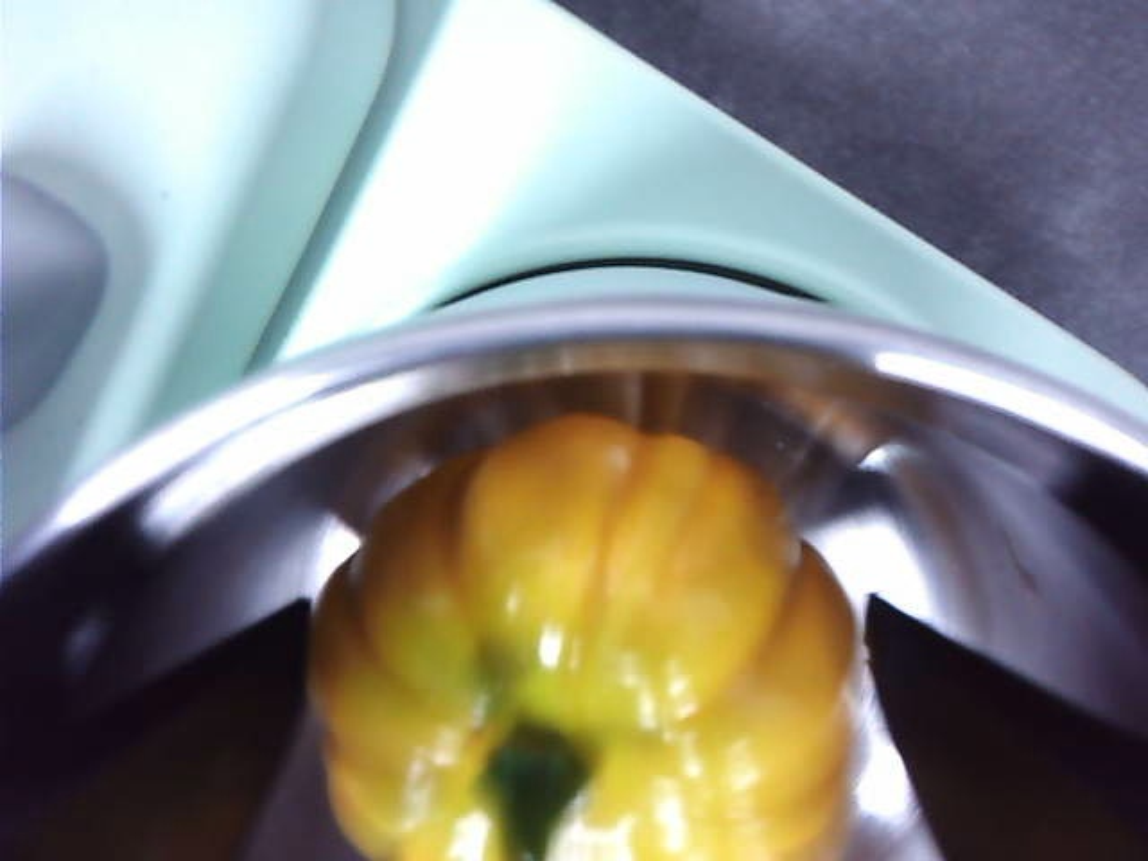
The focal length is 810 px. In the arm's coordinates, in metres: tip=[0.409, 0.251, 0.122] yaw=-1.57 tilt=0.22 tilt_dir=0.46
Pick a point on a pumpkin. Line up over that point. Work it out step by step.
Pumpkin: at (592, 540)
Spot straight below the gripper: (594, 622)
Gap right in the picture ≈ 0.001 m
Gap up in the picture ≈ 0.020 m
Picture right, in the arm's axes = (cos(yaw), sin(yaw)) = (cos(-1.57), sin(-1.57)) = (0.001, -1.000)
Picture up, in the arm's axes = (-sin(yaw), cos(yaw)) = (1.000, 0.001)
Move = gap right · picture right + gap up · picture up = 0.001 · (0.001, -1.000) + 0.020 · (1.000, 0.001) = (0.020, -0.001) m
Goal = tip + move = (0.409, 0.251) + (0.020, -0.001) = (0.429, 0.250) m
Length of the move = √(0.020² + (-0.001)²) = 0.02002 m
Lined up to begin with (within 0.02 m)? 0.02002 ≥ 0.02, so no
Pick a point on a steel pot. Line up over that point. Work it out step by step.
Steel pot: at (592, 330)
Spot straight below the gripper: (594, 622)
Gap right in the picture ≈ -0.003 m
Gap up in the picture ≈ 0.043 m
Picture right, in the arm's axes = (cos(yaw), sin(yaw)) = (cos(-1.57), sin(-1.57)) = (0.001, -1.000)
Picture up, in the arm's axes = (-sin(yaw), cos(yaw)) = (1.000, 0.001)
Move = gap right · picture right + gap up · picture up = -0.003 · (0.001, -1.000) + 0.043 · (1.000, 0.001) = (0.043, 0.003) m
Goal = tip + move = (0.409, 0.251) + (0.043, 0.003) = (0.452, 0.254) m
Length of the move = √(0.043² + 0.003²) = 0.043 m
Lined up to begin with (within 0.02 m)? 0.043 ≥ 0.02, so no
